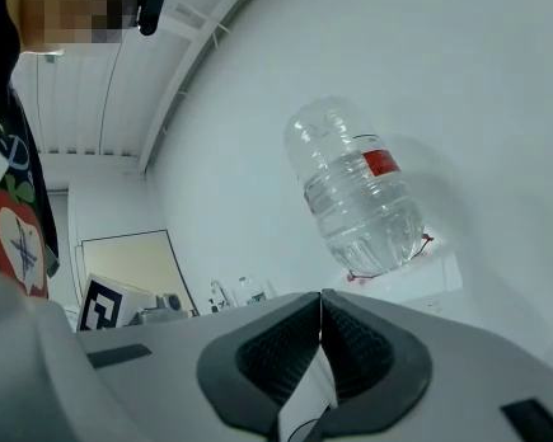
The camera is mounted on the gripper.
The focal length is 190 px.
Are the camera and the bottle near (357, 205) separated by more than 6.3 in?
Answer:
yep
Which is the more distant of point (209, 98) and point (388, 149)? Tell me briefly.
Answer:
point (209, 98)
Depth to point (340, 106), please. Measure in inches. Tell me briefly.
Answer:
Maybe 15.0 in.
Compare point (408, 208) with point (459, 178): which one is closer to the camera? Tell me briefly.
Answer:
It looks like point (408, 208) is nearer.
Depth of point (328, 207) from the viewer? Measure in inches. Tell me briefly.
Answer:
Its depth is about 15.3 in.
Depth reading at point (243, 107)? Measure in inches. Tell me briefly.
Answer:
That's 40.5 in.
